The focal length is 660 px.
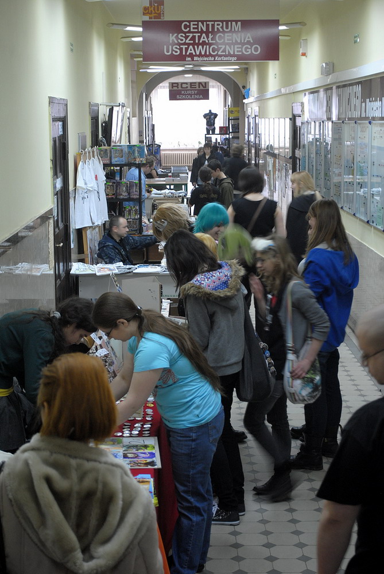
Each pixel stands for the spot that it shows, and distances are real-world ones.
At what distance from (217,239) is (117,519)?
344 cm

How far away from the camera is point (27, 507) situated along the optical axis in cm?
154

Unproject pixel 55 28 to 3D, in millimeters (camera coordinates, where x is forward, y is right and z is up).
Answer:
(6512, -1355, 2559)

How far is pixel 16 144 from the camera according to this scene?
4.72 metres

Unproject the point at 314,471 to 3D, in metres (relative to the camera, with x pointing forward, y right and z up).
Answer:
(4.18, 0.78, -1.17)

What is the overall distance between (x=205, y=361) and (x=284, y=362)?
3.24 ft

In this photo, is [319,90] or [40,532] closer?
[40,532]

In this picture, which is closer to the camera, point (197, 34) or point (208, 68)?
point (197, 34)

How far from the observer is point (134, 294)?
160 inches

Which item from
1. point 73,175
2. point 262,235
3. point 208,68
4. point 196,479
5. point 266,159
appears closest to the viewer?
point 196,479

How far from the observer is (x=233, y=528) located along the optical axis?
3596mm

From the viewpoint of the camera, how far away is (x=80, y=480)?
1.58 metres

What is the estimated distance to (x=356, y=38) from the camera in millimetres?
7258

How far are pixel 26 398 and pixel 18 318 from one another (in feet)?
1.35

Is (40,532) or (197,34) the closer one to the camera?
(40,532)

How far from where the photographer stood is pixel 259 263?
3.53 m

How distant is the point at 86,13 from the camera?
9055mm

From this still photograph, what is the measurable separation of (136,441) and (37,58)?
380 cm

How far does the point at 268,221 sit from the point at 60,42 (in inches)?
124

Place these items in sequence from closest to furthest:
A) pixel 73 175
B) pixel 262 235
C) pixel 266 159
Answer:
pixel 262 235 < pixel 73 175 < pixel 266 159

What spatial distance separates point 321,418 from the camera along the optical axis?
4016mm

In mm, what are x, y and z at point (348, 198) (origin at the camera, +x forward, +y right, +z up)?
(7543, 1794, 1019)

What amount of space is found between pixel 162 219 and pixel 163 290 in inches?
80.8
